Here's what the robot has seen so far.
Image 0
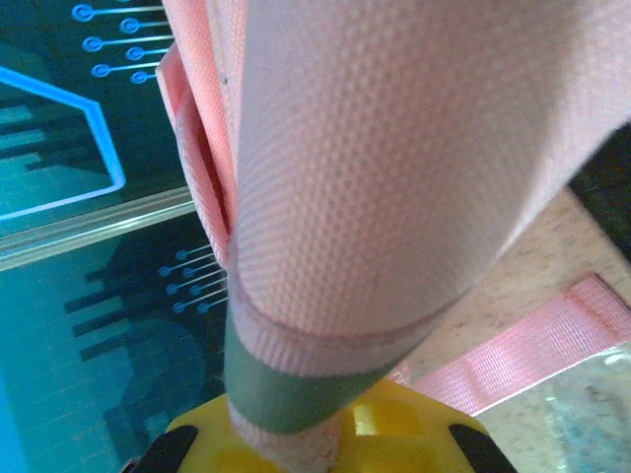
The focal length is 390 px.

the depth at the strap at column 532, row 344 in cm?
16.8

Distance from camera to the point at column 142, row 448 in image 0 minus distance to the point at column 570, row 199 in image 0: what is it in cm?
47.1

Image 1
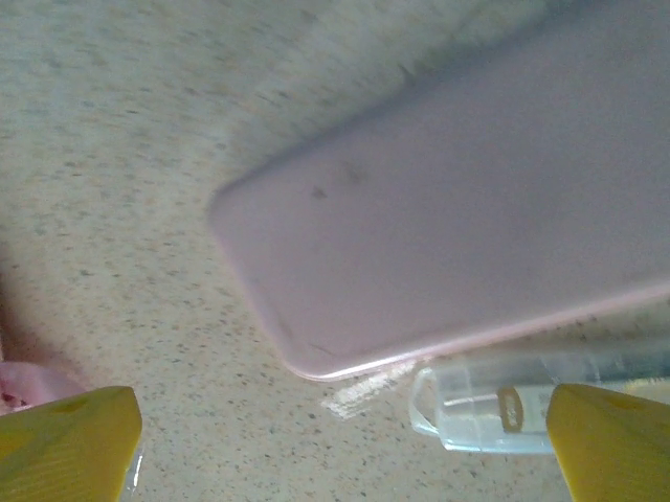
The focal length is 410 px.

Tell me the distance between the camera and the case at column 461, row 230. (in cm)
13.6

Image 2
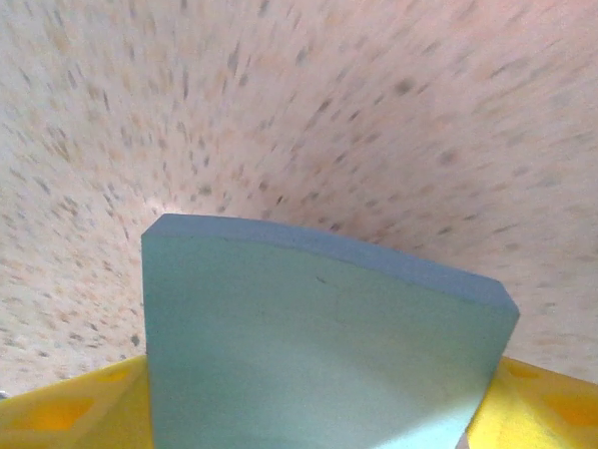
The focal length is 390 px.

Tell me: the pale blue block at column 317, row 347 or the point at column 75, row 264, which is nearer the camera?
pale blue block at column 317, row 347

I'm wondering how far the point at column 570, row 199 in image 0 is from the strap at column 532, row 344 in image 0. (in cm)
6.6

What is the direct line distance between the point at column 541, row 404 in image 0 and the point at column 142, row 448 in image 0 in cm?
63.2

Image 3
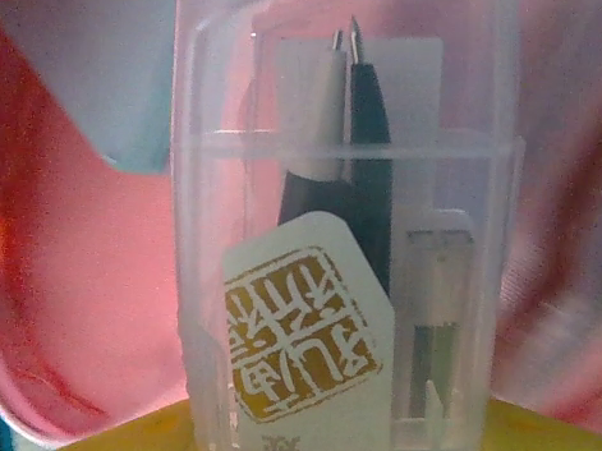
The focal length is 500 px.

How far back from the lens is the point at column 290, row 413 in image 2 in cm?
9.2

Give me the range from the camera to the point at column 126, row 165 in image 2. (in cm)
13.6

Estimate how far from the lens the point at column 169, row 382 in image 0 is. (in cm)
65.7

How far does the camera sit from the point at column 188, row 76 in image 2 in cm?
12.2

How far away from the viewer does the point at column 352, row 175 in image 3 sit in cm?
7.1

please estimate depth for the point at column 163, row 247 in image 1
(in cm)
19.9

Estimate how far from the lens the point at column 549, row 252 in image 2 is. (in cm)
11.6

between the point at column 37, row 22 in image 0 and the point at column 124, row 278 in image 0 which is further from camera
point at column 124, row 278 in image 0

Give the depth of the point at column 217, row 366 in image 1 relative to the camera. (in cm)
22.0

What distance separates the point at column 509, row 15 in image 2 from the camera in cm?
10.1

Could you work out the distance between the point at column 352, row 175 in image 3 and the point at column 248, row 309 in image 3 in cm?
2.4

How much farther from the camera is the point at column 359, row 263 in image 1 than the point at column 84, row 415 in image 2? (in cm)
7.9

